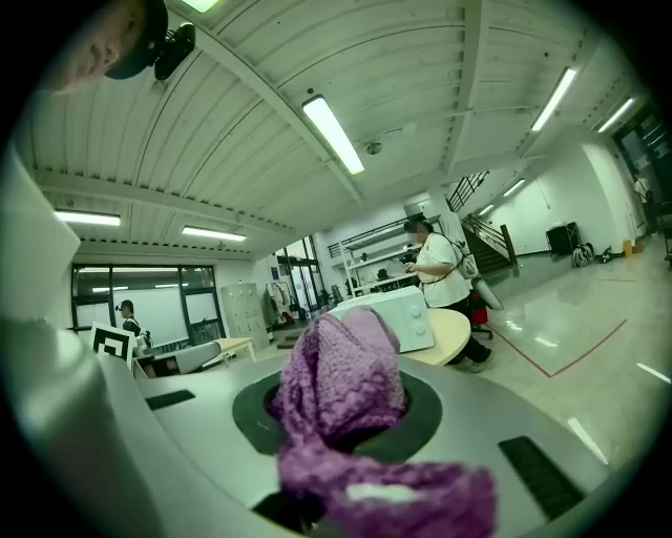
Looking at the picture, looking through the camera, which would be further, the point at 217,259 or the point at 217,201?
the point at 217,259

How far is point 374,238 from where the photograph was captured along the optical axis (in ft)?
9.70

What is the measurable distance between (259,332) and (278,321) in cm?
89.0

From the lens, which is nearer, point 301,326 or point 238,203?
point 238,203

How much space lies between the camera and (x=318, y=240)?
23.323 feet

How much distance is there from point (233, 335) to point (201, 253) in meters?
2.24

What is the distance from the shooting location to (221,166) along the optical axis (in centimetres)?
146.6

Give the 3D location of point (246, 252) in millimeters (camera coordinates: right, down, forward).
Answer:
(-2906, -551, 4462)

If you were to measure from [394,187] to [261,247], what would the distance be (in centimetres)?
394.3

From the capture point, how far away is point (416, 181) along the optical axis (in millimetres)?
2828

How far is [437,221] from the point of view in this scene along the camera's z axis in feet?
8.85

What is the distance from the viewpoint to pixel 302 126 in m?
1.21

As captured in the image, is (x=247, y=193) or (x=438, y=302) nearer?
(x=438, y=302)

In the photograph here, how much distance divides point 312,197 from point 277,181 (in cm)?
82.3

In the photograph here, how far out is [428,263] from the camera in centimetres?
122.1

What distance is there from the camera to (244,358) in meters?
3.15

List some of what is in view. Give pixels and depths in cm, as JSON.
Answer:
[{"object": "microwave", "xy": [393, 312], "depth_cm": 63.0}]

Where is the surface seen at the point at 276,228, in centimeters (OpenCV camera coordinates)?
(-146.4, -96.8, 343.9)
